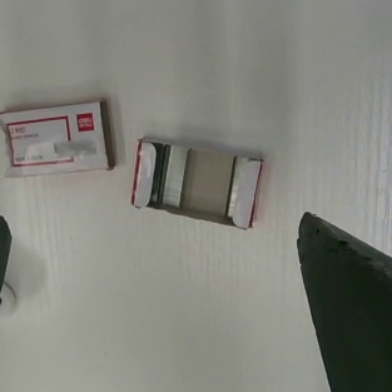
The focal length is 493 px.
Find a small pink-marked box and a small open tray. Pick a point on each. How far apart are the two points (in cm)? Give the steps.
Small pink-marked box: pixel (56, 138), depth ≈ 28.3 cm
Small open tray: pixel (196, 183), depth ≈ 27.4 cm
Offset across the image ≈ 8.3 cm
Depth offset = 28.3 − 27.4 = 0.9 cm
Distance = √(offset across the image² + depth offset²) = √(8.3² + 0.9²) = 8.3 cm
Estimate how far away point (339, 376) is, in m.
0.115
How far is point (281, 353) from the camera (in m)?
0.279
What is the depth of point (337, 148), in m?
0.254
